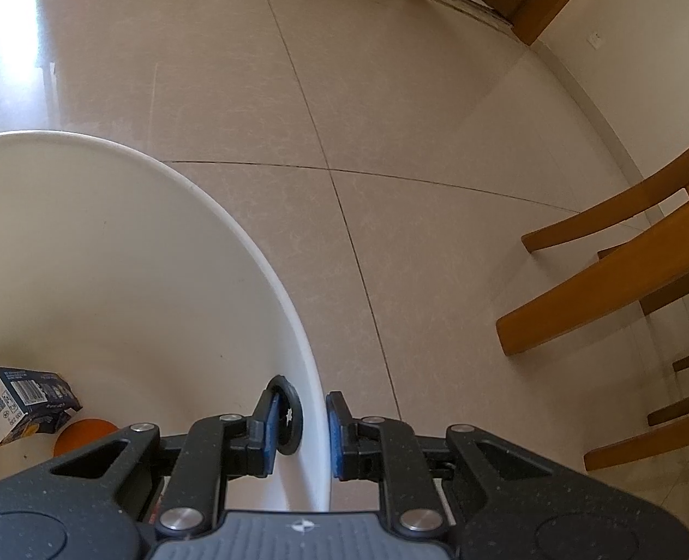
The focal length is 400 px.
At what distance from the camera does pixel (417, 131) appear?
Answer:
71.6 cm
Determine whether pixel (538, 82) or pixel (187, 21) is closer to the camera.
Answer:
pixel (187, 21)
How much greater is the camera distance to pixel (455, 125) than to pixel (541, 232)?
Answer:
13.5 cm
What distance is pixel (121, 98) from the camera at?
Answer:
46.8 cm
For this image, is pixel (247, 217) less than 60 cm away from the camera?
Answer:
yes
